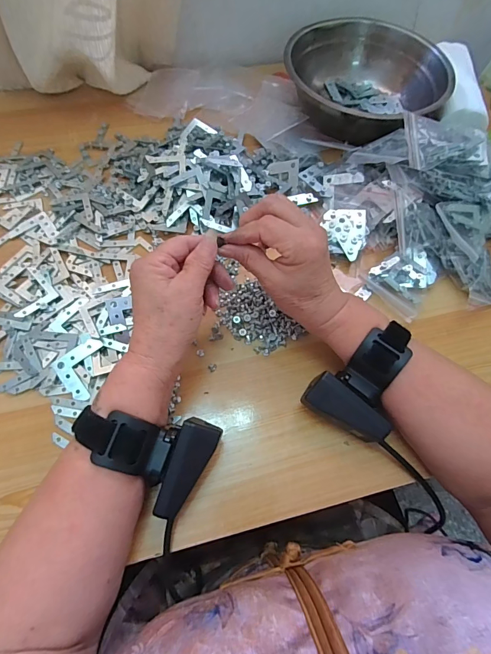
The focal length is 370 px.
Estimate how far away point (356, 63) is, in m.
0.46
